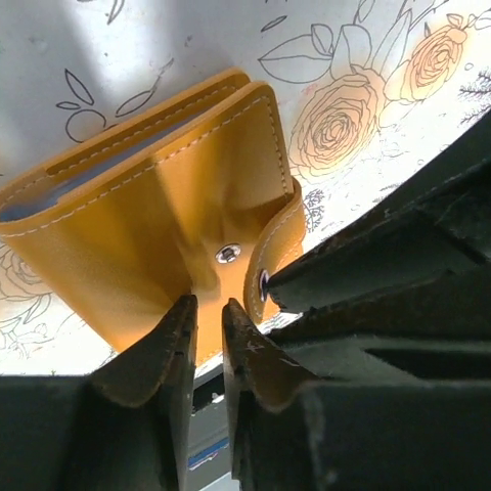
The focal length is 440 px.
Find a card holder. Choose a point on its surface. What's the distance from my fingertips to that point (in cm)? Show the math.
Where the fingertips would meet: at (207, 305), depth ≈ 14.9 cm
Card holder: at (155, 217), depth ≈ 11.6 cm
Forward = object depth − fingertip depth = 11.6 − 14.9 = -3.3 cm
Right of the fingertips ≈ -1.3 cm
Down from the fingertips ≈ -2.7 cm
Straight-line distance = √(forward² + right² + down²) = √((-3.3)² + (-1.3)² + (-2.7)²) = 4.5 cm
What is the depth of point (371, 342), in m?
0.085
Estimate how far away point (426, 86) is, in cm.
15.7
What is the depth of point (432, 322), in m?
0.072
